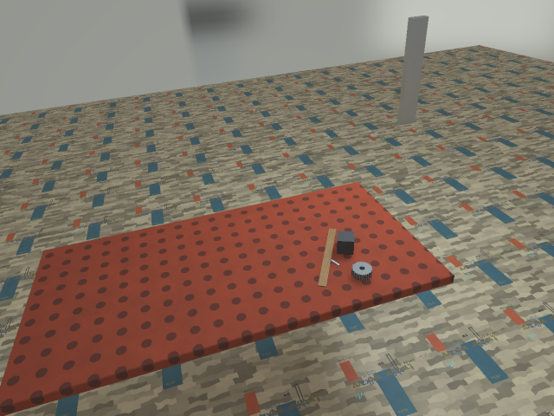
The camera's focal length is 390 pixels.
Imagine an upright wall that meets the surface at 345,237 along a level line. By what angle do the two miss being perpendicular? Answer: 1°
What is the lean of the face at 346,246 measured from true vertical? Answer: 0°
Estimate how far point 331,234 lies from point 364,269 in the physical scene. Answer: 201 millimeters
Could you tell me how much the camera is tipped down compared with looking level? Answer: 33°
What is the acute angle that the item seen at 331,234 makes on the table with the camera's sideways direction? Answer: 77°
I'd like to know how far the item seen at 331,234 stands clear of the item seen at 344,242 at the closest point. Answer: 10 millimeters
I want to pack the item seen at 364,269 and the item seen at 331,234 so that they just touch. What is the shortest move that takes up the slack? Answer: 61 millimeters
